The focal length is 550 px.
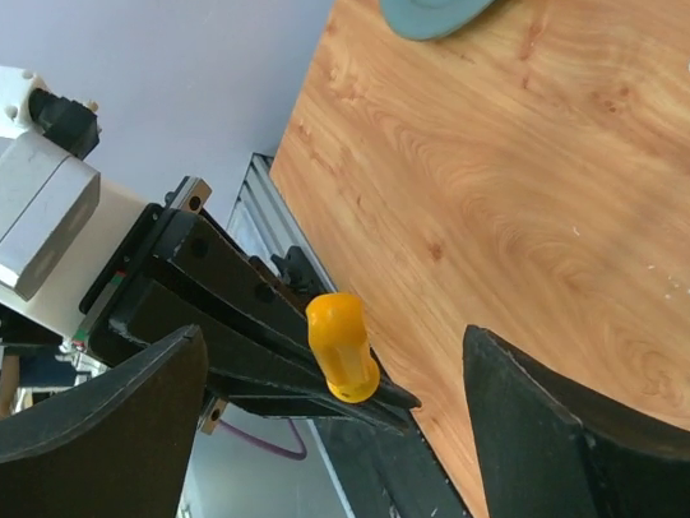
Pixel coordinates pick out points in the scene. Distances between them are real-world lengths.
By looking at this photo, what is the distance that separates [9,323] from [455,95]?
0.35 metres

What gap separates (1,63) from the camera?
0.60 meters

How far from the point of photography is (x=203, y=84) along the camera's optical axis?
0.70 m

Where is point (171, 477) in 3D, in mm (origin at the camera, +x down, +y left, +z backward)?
(47, 38, -116)

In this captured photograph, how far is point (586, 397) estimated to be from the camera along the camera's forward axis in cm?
9.0

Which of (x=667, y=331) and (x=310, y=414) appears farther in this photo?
(x=667, y=331)

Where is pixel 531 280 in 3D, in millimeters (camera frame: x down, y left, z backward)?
(14, -123, -365)

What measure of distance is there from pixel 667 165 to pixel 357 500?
14.31 inches

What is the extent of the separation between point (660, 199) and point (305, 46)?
0.53 metres

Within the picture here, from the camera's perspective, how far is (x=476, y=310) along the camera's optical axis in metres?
0.40

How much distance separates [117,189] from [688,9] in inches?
12.03

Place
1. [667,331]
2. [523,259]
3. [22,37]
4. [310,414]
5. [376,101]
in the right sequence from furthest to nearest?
[22,37] → [376,101] → [523,259] → [667,331] → [310,414]

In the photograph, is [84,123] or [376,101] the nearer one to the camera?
[84,123]

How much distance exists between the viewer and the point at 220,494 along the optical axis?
0.76m

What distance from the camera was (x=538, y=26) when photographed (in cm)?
38.3

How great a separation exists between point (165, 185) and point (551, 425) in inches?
29.46

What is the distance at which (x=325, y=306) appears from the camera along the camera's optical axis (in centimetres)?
14.1

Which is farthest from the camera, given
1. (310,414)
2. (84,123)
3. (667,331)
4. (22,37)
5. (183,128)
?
(183,128)

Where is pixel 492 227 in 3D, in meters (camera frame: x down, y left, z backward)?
(-0.022, -0.106, -0.397)

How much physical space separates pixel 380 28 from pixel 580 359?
38.0 centimetres

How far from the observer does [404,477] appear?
43.7cm

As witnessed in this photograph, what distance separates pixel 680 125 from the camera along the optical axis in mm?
295

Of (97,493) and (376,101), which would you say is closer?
(97,493)
